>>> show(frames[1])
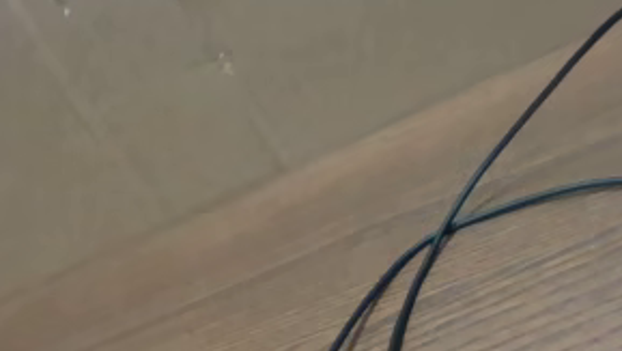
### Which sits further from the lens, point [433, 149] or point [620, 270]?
point [433, 149]

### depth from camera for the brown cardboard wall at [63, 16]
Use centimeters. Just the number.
62.2

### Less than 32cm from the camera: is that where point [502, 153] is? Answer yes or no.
no

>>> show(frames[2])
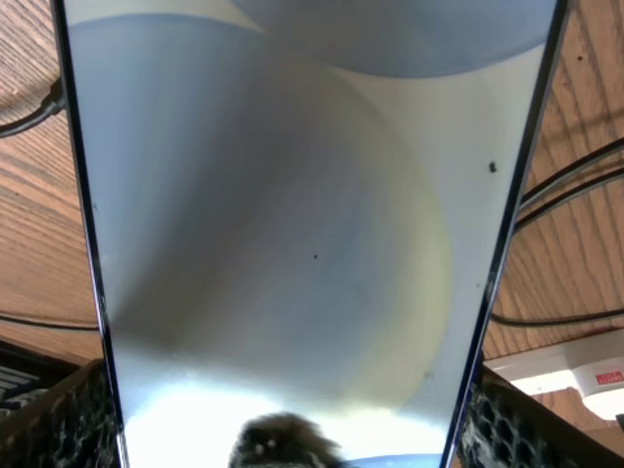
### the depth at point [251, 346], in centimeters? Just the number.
8.5

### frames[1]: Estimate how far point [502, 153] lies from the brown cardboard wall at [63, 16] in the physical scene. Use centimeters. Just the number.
39.8

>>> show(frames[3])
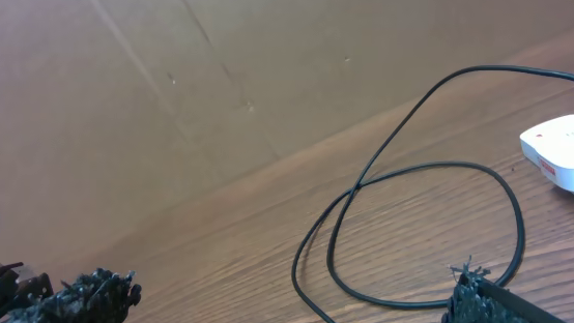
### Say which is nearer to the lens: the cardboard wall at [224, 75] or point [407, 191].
point [407, 191]

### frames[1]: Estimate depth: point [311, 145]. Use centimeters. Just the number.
65.7

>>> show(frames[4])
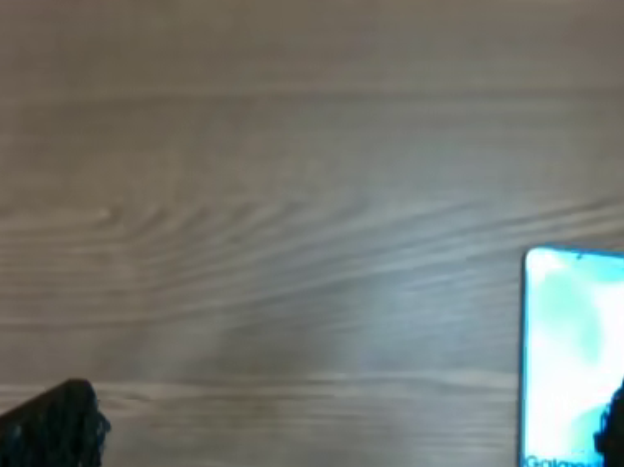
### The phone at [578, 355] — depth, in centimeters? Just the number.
34.9

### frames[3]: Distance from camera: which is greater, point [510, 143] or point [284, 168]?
point [284, 168]

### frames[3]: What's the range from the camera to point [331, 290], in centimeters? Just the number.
32.9

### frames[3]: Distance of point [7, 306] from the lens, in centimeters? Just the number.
37.6

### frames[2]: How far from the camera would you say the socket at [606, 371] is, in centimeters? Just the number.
33.9

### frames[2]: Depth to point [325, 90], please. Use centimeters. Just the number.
6.7

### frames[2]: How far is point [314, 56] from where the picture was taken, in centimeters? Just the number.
6.5

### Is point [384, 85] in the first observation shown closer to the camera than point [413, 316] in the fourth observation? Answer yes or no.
no

